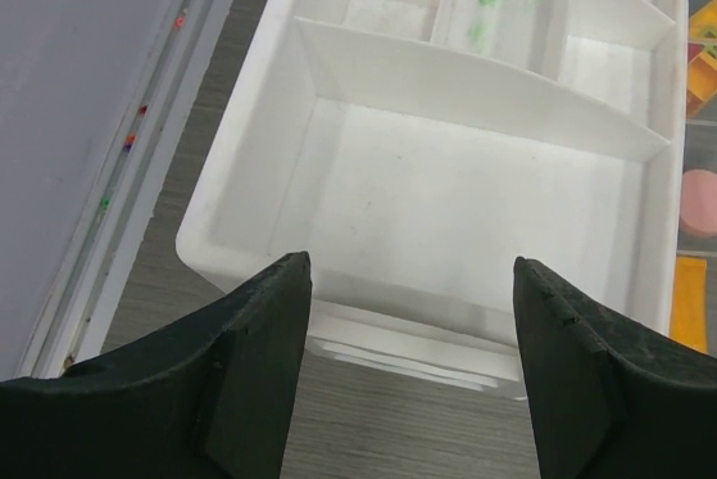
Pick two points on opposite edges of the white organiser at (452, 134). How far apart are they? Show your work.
Real size ≈ 18.1 cm
Opposite edges: (219, 126), (682, 145)
Size in the image = sqrt((682 - 219)^2 + (145 - 126)^2) = 463 px
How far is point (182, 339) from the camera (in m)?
0.09
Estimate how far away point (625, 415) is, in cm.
7.0
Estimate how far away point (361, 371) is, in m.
0.41
